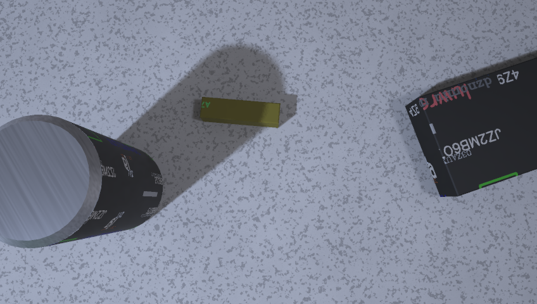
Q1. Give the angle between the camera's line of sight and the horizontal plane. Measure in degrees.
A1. 83

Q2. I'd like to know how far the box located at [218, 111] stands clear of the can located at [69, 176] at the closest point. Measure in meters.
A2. 0.050

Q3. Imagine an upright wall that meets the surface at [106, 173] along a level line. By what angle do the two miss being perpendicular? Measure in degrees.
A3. 90

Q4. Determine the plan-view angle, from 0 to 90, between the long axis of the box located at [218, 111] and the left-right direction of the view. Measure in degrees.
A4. 5

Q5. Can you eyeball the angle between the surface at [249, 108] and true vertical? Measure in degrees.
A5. 90

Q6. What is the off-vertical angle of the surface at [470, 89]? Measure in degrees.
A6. 90

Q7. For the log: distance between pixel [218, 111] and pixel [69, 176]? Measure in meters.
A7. 0.132

